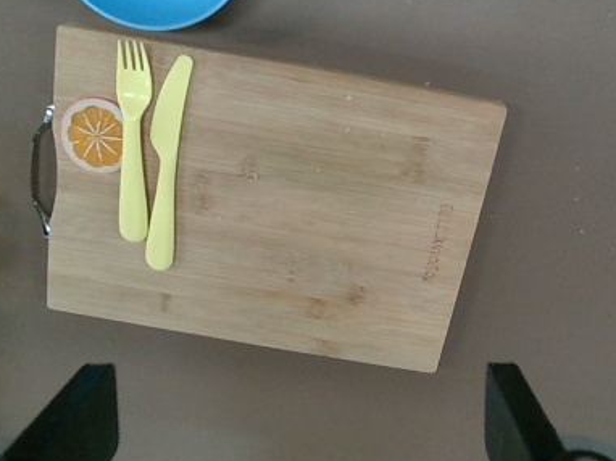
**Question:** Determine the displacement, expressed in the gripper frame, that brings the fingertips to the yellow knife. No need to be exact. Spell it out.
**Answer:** left: five inches, up: two inches and forward: twelve inches

